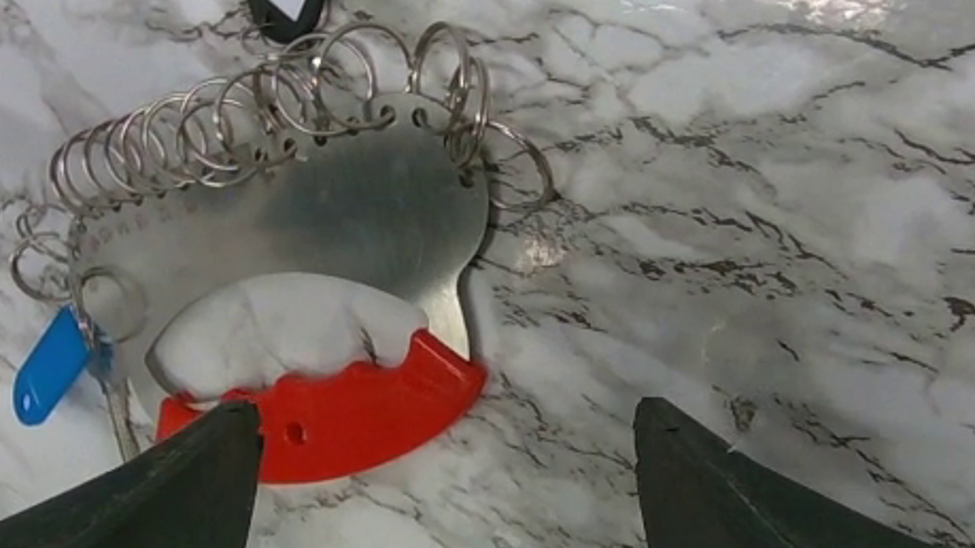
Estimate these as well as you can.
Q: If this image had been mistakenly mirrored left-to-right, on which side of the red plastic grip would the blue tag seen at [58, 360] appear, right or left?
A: right
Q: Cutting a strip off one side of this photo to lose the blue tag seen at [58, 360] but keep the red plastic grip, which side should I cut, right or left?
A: left
